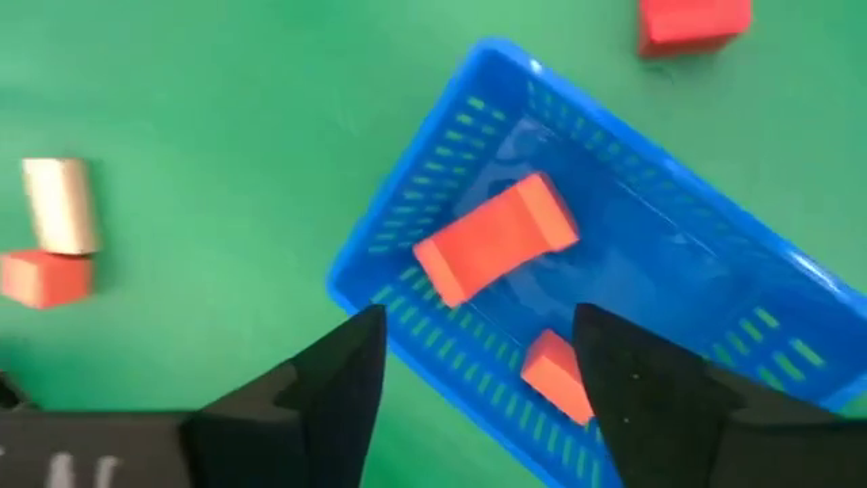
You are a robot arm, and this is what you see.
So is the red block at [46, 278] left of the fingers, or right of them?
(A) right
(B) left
B
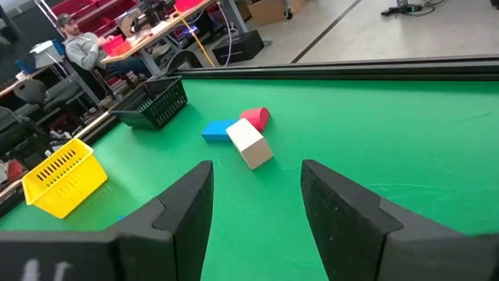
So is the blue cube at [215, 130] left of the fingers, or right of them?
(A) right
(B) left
B
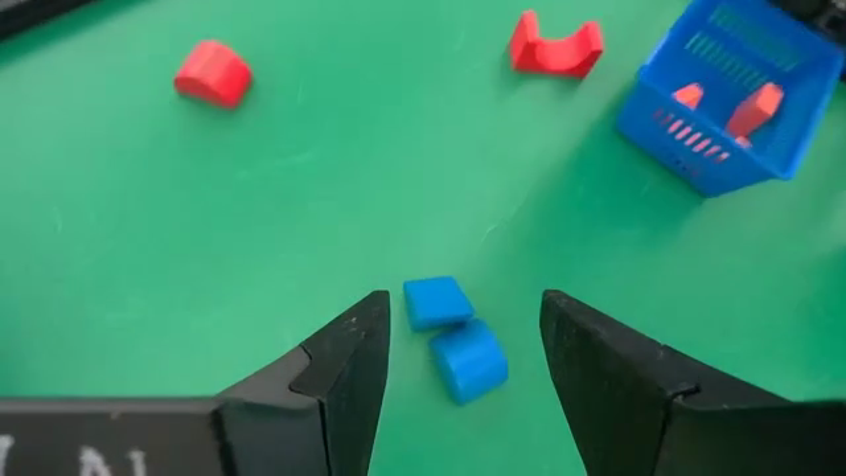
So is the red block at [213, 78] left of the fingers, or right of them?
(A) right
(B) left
B
